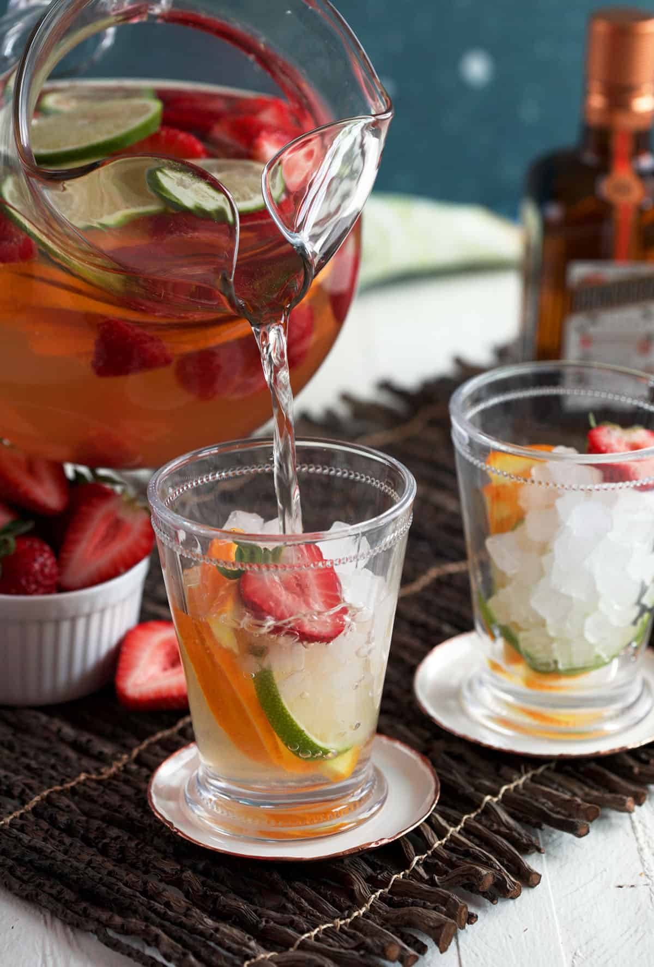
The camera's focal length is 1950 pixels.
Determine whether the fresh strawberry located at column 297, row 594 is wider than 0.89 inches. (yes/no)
yes

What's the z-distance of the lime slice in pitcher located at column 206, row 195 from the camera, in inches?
approx. 23.5 inches

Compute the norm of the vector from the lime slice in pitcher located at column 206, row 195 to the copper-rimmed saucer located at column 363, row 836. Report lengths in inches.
approx. 8.4 inches

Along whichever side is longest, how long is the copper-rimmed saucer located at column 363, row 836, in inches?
approx. 3.7 inches

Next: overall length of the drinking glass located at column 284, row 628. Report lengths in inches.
approx. 5.1 inches

